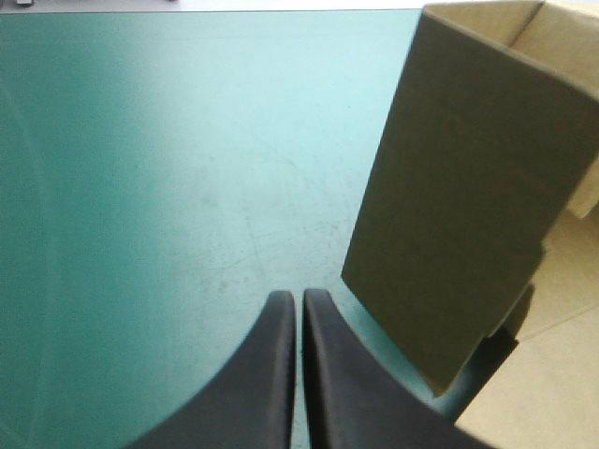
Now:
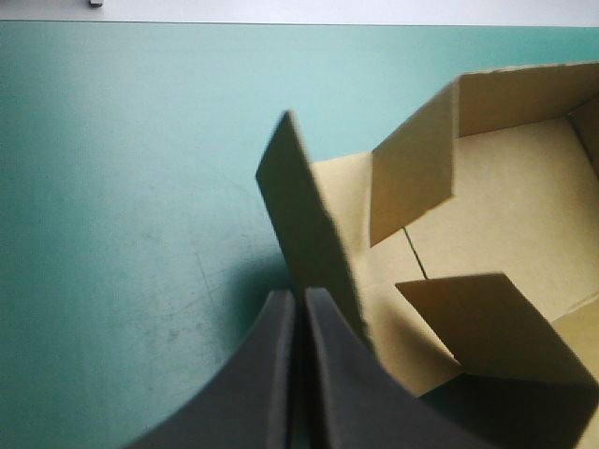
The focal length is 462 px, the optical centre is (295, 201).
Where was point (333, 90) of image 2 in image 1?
[387, 73]
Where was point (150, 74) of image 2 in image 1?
[215, 58]
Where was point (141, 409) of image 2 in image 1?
[194, 343]
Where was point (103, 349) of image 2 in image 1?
[165, 291]
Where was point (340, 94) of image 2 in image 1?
[393, 78]
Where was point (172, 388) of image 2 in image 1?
[220, 329]
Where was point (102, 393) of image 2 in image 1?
[162, 327]
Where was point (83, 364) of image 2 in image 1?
[148, 302]
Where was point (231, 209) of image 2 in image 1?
[281, 180]
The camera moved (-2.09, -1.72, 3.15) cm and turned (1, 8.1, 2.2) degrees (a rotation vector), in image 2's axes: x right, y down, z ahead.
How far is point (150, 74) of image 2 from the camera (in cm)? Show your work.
Same point in image 1: (215, 58)
Lens distortion: small
Corrected for the turn = (215, 58) rotated by (-1, -8.1, -2.2) degrees = (141, 66)
Disparity in x = 141 − 150 = -9 px, too small to triangulate
Depth ≈ 49.6 cm
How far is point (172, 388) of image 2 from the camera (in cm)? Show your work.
Same point in image 1: (220, 329)
Lens distortion: small
Corrected for the turn = (220, 329) rotated by (-1, -8.1, -2.2) degrees = (156, 346)
Disparity in y = 346 − 388 = -42 px
Pixels from centre = 346 − 201 = 145 px
Depth = (focal length × move down − pixels from centre × move ahead) / disparity = (462 × (-1.72) − 145 × 3.15) / (-42) = (-794.64 − 456.75) / (-42) = -1251.39 / (-42) = 29.8 cm
